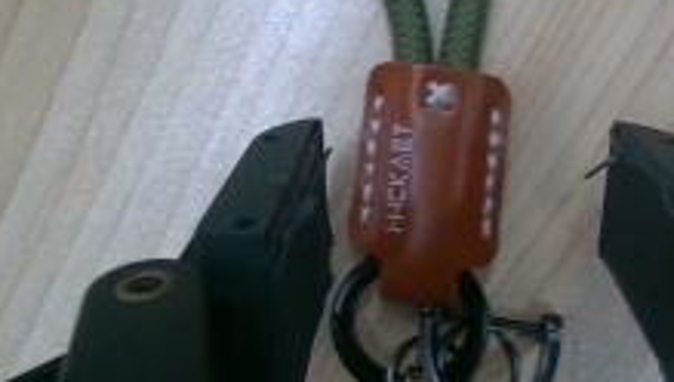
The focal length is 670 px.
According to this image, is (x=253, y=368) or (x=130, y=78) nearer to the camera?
(x=253, y=368)

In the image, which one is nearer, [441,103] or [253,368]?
[253,368]

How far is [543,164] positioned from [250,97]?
0.182 ft

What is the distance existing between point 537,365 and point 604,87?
53 mm

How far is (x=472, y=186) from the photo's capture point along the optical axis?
111 mm

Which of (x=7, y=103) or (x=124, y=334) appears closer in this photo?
(x=124, y=334)

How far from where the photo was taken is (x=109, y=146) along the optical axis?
12.8 cm

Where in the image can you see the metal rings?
(450, 346)

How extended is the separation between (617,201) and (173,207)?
0.078m

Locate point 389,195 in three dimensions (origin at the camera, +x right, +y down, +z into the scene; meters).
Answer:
(0.009, 0.001, 0.113)

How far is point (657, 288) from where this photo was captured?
8.3 centimetres

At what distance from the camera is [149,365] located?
0.065 m

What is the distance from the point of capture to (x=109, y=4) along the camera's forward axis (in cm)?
12.8

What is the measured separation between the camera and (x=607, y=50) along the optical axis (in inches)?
4.69

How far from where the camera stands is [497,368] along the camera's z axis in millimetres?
121

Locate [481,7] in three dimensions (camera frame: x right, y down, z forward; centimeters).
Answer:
(2.6, -3.3, 11.8)

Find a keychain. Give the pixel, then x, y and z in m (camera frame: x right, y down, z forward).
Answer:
(426, 186), at (0.015, -0.001, 0.111)

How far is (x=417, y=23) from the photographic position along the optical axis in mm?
118

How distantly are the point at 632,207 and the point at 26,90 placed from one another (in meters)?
0.108
